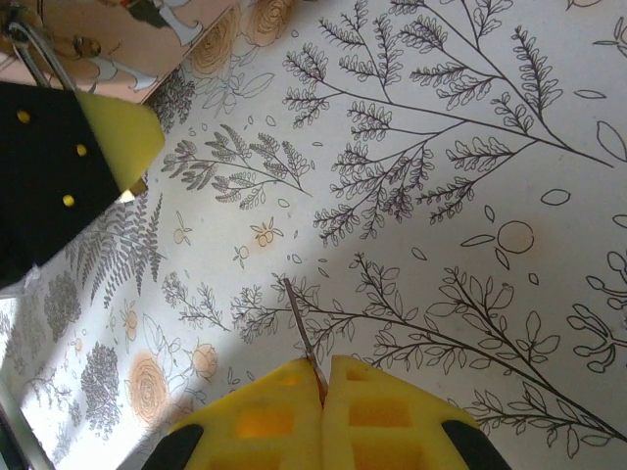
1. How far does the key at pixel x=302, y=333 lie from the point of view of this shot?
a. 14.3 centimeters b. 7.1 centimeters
a. 14.3 centimeters
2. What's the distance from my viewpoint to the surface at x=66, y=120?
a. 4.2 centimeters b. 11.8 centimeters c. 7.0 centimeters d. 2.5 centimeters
b. 11.8 centimeters
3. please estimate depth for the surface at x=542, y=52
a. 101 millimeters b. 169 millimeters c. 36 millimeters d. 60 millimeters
a. 101 millimeters
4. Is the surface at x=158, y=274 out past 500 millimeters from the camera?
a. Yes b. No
b. No
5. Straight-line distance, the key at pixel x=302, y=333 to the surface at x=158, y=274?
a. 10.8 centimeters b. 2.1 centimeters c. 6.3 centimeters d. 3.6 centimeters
a. 10.8 centimeters
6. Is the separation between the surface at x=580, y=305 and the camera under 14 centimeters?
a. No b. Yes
b. Yes
